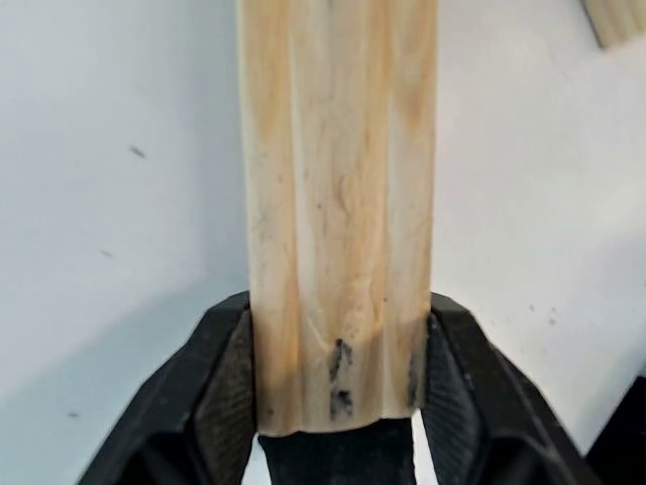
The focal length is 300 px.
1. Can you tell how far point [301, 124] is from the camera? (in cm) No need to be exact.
7
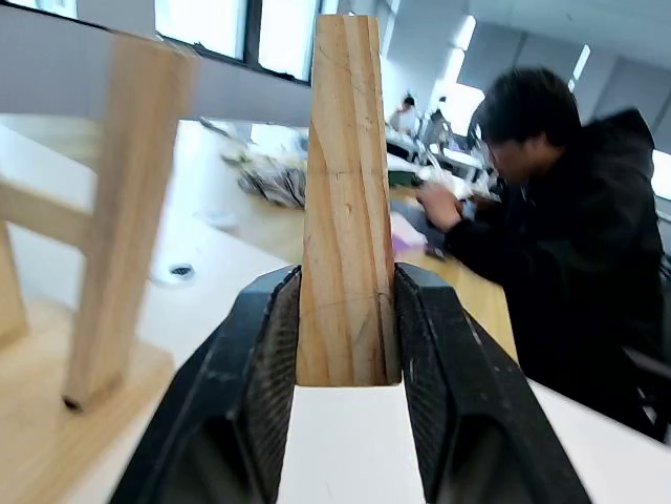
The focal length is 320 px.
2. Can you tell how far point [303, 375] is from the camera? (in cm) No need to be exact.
9
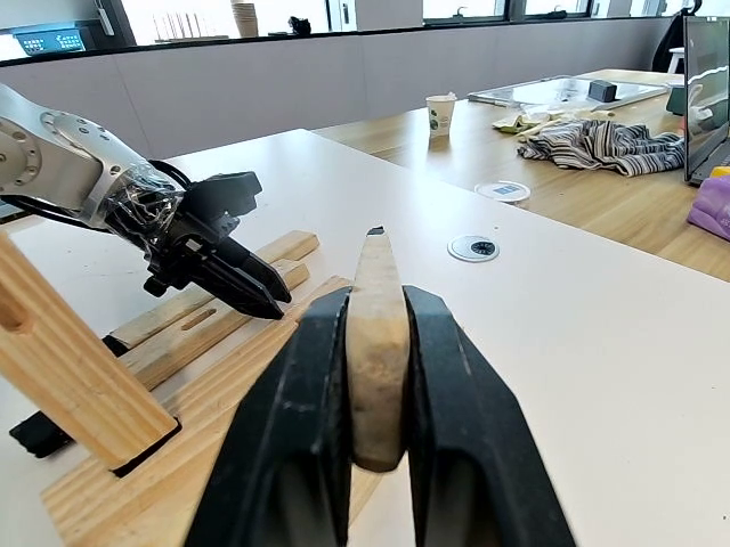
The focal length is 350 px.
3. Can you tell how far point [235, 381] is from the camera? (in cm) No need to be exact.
27
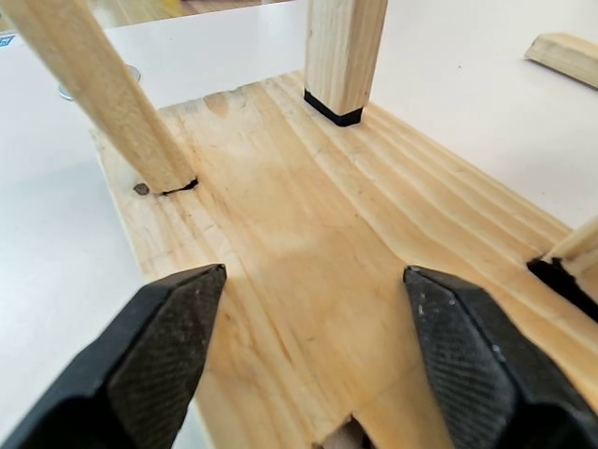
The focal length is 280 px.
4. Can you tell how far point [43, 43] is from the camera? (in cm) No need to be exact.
8
